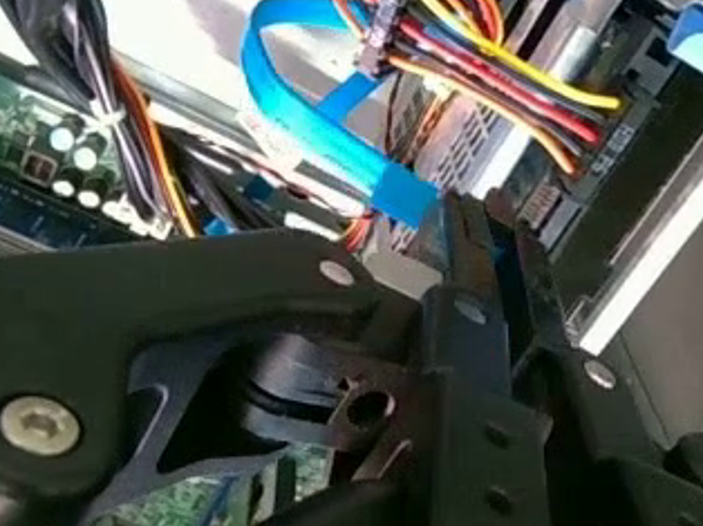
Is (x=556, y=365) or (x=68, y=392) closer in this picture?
(x=68, y=392)

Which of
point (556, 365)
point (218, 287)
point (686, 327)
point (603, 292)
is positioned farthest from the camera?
point (686, 327)

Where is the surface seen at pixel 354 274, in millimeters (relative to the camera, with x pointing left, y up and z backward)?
(-1, -2, -120)

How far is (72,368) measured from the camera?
0.081 metres

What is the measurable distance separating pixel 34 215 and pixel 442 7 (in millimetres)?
197

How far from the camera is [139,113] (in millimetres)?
262

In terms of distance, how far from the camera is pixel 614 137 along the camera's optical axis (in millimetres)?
174

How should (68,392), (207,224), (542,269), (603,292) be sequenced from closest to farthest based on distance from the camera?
1. (68,392)
2. (542,269)
3. (603,292)
4. (207,224)

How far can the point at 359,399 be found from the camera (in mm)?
114

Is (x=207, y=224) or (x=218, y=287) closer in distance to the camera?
(x=218, y=287)

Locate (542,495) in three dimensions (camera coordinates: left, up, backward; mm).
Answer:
(-19, -23, -87)

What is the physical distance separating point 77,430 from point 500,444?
0.044 meters

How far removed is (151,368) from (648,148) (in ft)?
0.396

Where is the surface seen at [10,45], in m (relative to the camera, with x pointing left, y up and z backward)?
(0.116, 0.073, -0.314)

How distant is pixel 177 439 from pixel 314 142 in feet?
0.261

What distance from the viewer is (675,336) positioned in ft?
0.904

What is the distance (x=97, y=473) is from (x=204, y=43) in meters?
0.270

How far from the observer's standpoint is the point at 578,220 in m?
0.183

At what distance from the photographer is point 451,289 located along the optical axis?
12.7 centimetres

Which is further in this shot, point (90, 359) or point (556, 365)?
point (556, 365)

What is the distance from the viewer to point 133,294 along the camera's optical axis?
3.70 inches

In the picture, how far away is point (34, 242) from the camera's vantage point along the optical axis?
1.004 ft

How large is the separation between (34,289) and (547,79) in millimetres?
108
